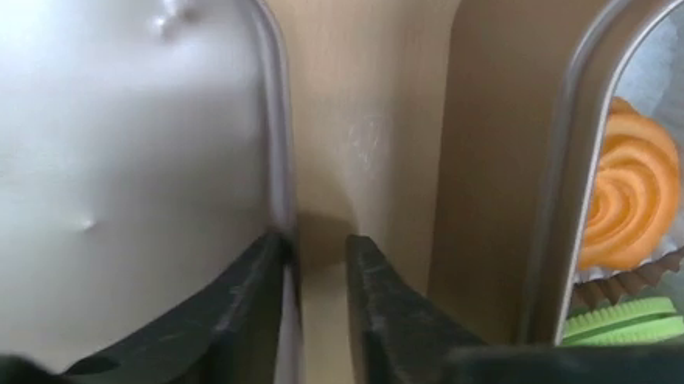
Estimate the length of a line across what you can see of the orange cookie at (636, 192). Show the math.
Physical size ≈ 3.3 cm
Opposite edges: (621, 268), (651, 120)
Apparent size = sqrt((651 - 621)^2 + (268 - 120)^2) = 151 px
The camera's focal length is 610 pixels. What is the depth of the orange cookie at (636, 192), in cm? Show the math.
Distance = focal length * physical size / apparent size = 610 * 3.3 / 151 = 13.3 cm
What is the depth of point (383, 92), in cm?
14.0
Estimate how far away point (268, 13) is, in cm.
12.9
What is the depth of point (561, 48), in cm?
9.2
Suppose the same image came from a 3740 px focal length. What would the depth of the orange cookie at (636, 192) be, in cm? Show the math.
Distance = focal length * physical size / apparent size = 3740 * 3.3 / 151 = 81.7 cm
